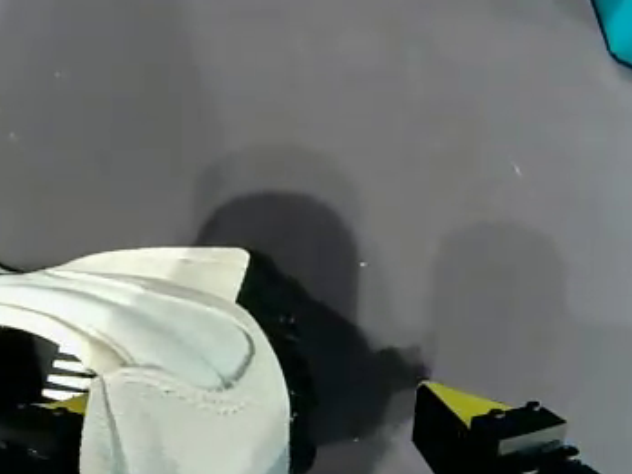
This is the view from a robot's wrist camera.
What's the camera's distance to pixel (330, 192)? approximately 156 millimeters
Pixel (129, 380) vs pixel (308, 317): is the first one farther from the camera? no
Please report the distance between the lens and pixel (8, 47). approximately 138 millimeters
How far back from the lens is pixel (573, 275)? approximately 169 millimeters
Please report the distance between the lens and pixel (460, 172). approximately 161 millimeters
